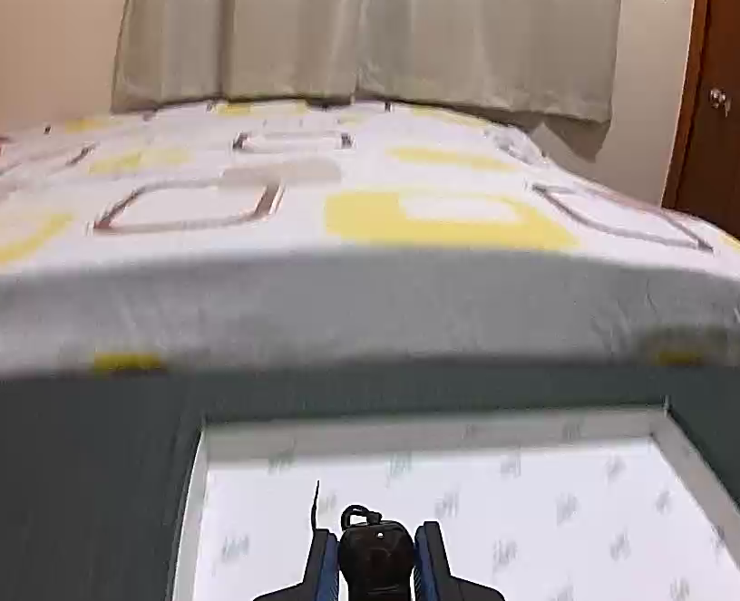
Pick the nearer of the spot at pixel (180,272) and the spot at pixel (433,43).
spot at pixel (180,272)

In three-dimensional space, how far apart are the spot at pixel (180,272) and the spot at pixel (87,560) in cm?
28.6

what depth is the spot at pixel (504,127) at
Answer in cm.
177.0

How far is the spot at pixel (87,560) from me, looking through this camera in cm?
26.6

How much extra depth does the spot at pixel (520,203) have over the spot at pixel (444,284) in cm?
18.1

Distance of the spot at pixel (490,21) relative to the spot at pixel (433,43) in cm?
20.8

